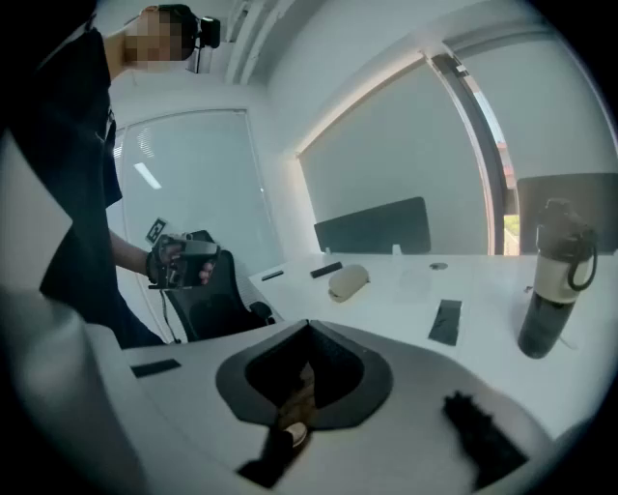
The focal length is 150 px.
(1) Which has the lower depth value, the spot at pixel x=347, y=152 or the spot at pixel x=401, y=324?
A) the spot at pixel x=347, y=152 B) the spot at pixel x=401, y=324
Solution: B
(2) In the actual world, the spot at pixel x=289, y=218 is how far from the spot at pixel x=221, y=145?
A) 66 centimetres B) 46 centimetres C) 93 centimetres D) 132 centimetres
Solution: C
(3) I'd like to know which is nearer the camera: the spot at pixel x=289, y=218 or the spot at pixel x=263, y=284.
A) the spot at pixel x=289, y=218 B) the spot at pixel x=263, y=284
Solution: B
(4) Need the closer of the spot at pixel x=221, y=145 and the spot at pixel x=306, y=313 to the camera.
A) the spot at pixel x=221, y=145 B) the spot at pixel x=306, y=313
Solution: B
(5) The spot at pixel x=286, y=316 — depth?
A) 43 centimetres B) 88 centimetres C) 124 centimetres D) 62 centimetres
Solution: A
